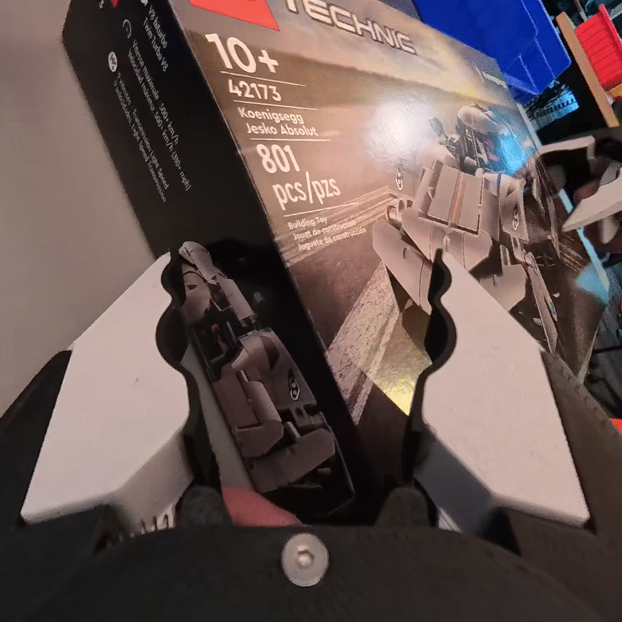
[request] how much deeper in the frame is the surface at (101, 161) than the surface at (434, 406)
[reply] 0.083 metres.
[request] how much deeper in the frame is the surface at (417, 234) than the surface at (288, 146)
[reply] 0.038 metres.
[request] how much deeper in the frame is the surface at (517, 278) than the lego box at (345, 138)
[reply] 0.075 metres.
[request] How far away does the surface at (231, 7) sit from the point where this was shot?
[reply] 0.131 metres.
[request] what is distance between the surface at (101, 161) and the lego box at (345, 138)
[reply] 0.102 metres.
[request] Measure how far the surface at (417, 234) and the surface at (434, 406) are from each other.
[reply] 0.109 metres.
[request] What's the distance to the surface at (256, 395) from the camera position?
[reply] 0.142 metres.
